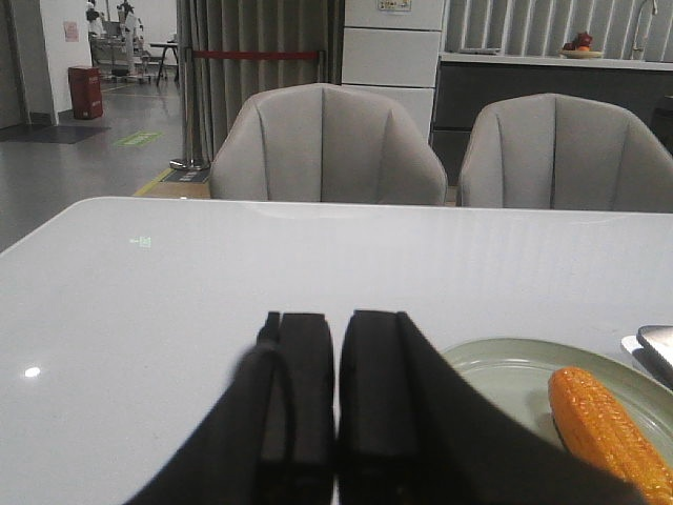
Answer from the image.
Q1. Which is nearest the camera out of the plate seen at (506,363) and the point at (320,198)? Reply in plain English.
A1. Between the plate seen at (506,363) and the point at (320,198), the one that comes first in depth is the plate seen at (506,363).

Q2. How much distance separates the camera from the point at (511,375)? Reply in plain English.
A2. The point at (511,375) is at a depth of 42.6 centimetres.

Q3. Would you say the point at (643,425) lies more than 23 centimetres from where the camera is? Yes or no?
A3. Yes.

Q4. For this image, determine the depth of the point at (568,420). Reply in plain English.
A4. The distance between the camera and the point at (568,420) comes out to 34.4 centimetres.

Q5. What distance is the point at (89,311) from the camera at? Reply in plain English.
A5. The depth at the point at (89,311) is 52.1 centimetres.

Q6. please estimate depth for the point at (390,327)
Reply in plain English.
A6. The distance from the camera to the point at (390,327) is 10.5 centimetres.

